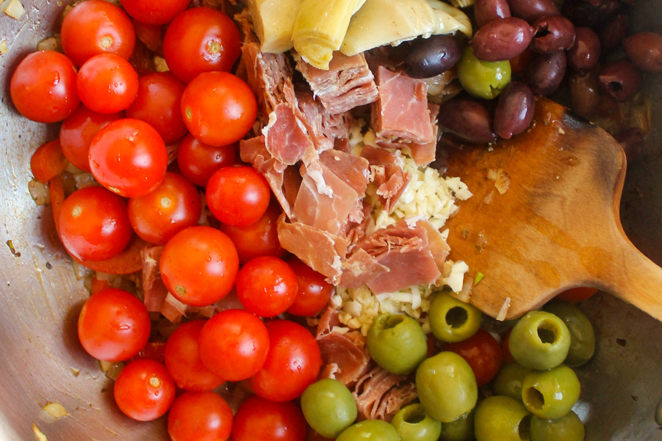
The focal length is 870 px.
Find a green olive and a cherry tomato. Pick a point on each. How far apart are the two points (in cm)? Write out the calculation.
Green olive: at (446, 386), depth ~ 26.4 cm
Cherry tomato: at (288, 362), depth ~ 27.6 cm
Difference in the image plane ~ 5.0 cm
Depth difference = 27.6 - 26.4 = 1.2 cm
Straight-line distance = sqrt(difference in the image plane**2 + depth difference**2) = sqrt(5.0**2 + 1.2**2) = 5.1 cm
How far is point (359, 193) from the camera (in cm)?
28.3
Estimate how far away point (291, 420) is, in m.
0.28
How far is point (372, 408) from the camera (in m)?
0.28
